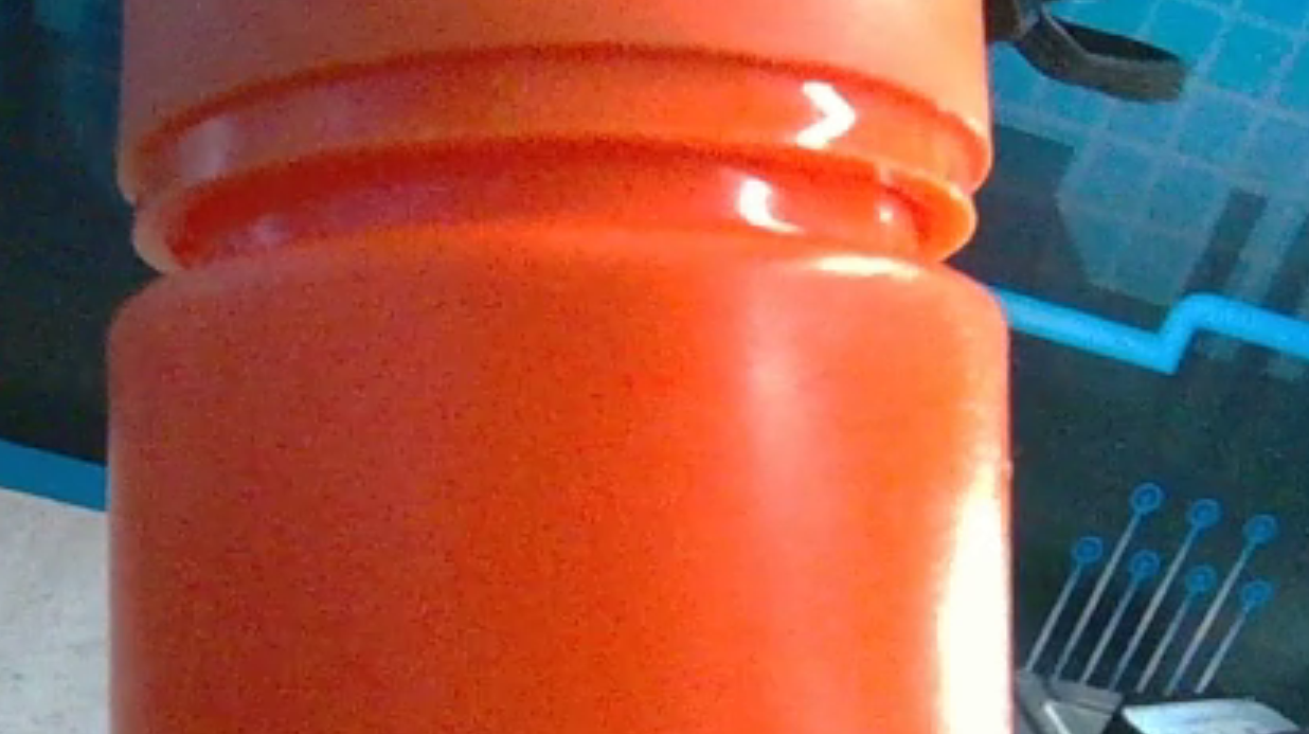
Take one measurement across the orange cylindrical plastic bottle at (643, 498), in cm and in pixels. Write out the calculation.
Real size ≈ 4.5 cm
Edge pixels: (112, 498), (1005, 498)
Size in pixels = 1005 - 112 = 893 px
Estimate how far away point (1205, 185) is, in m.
0.626
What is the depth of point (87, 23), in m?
0.587
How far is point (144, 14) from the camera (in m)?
0.062
